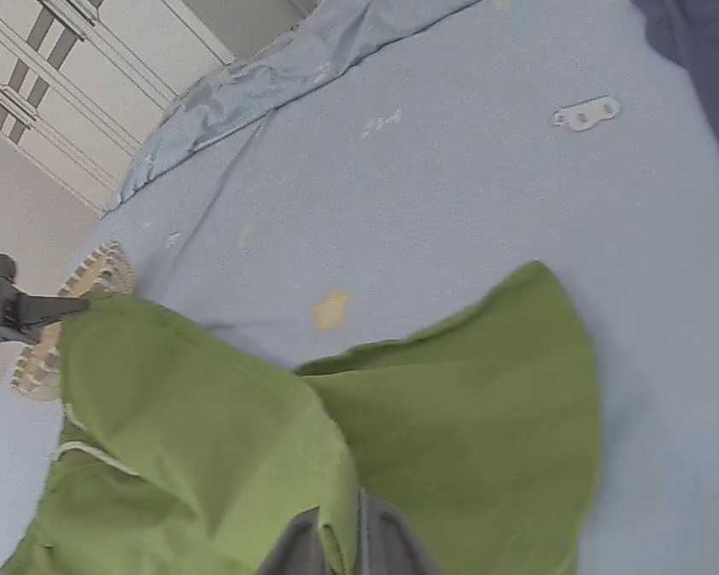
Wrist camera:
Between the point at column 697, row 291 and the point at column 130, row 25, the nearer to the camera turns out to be the point at column 697, row 291.
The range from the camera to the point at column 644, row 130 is 25 cm.
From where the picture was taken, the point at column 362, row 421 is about 22 cm away.
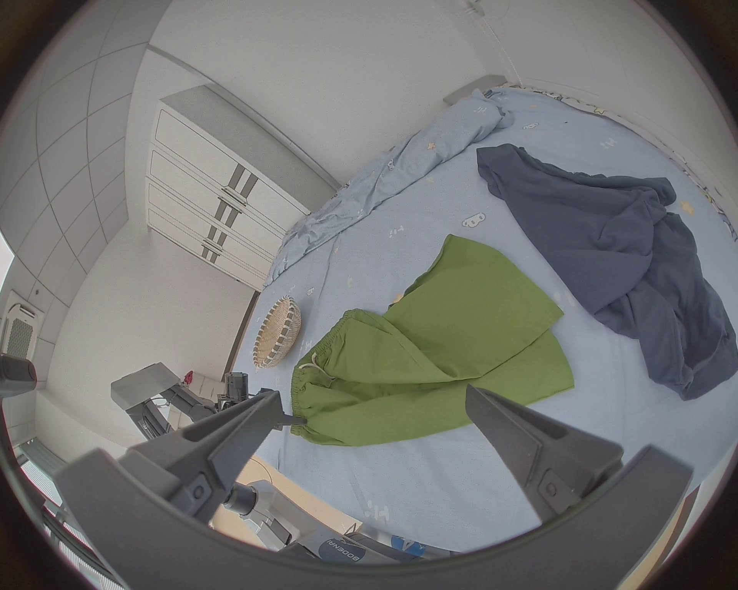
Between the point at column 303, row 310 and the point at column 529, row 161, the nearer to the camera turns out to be the point at column 529, row 161.
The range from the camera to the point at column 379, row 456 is 27 cm.
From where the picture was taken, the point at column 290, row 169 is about 137 cm away.
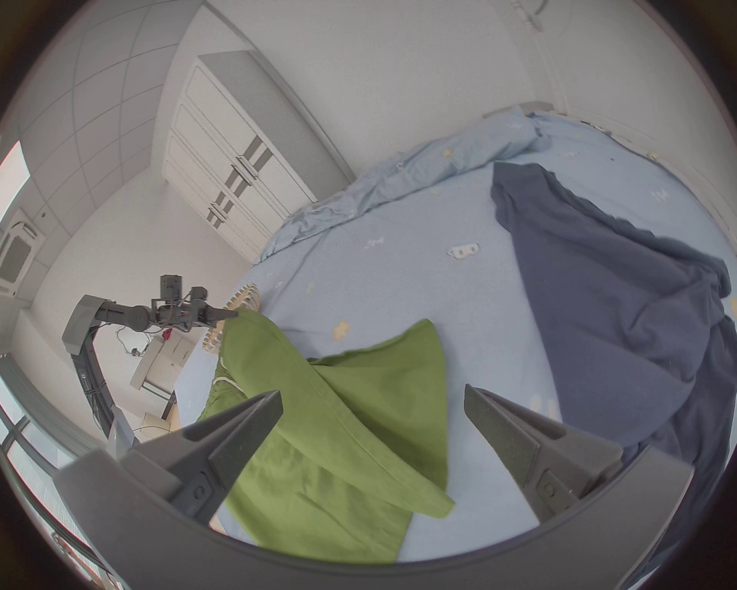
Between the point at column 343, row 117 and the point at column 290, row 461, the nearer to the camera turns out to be the point at column 290, row 461.
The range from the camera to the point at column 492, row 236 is 28 cm.
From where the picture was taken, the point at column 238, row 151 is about 112 cm away.
